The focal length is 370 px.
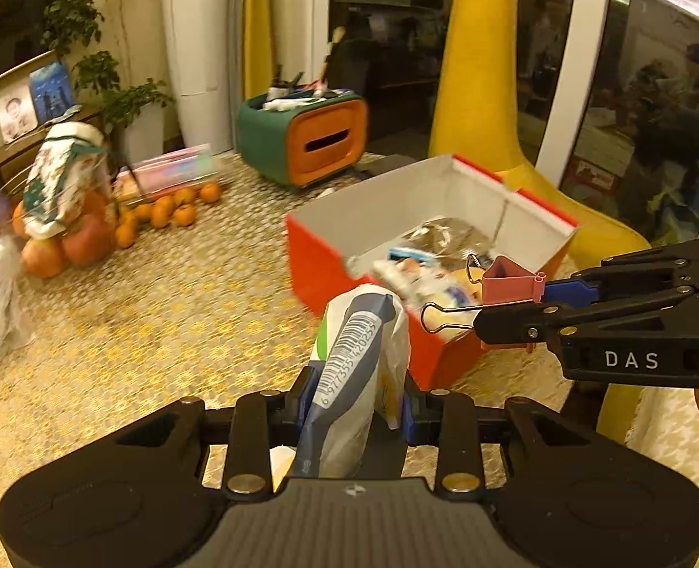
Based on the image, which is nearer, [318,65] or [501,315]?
[501,315]

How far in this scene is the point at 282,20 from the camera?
1.326m

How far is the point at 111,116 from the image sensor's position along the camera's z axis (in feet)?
4.028

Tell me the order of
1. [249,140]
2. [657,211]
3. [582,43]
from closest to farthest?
[249,140], [582,43], [657,211]

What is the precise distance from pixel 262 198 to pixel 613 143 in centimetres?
186.2

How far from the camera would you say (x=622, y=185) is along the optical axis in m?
1.561

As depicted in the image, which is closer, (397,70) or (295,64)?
(295,64)

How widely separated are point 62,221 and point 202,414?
488mm

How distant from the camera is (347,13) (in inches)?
59.00

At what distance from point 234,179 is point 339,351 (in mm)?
617

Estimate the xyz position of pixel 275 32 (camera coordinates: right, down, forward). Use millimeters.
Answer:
(-345, -1159, 1371)

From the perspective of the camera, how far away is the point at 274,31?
4.452 feet

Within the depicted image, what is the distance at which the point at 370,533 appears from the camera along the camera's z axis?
0.047 meters

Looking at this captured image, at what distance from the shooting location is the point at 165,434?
7.8 centimetres

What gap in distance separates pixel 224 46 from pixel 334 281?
5.199 feet

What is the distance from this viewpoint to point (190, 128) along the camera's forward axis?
158.3cm

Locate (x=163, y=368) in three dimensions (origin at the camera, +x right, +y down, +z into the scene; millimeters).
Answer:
(-201, 90, 353)

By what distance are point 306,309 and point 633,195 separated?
76.62 inches

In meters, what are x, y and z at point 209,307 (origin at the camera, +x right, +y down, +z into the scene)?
(-0.168, 0.028, 0.417)

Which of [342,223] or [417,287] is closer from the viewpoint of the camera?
[417,287]

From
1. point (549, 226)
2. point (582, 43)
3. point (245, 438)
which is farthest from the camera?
point (582, 43)

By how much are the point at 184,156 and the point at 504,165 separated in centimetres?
61.9

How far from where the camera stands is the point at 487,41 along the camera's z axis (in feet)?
1.717
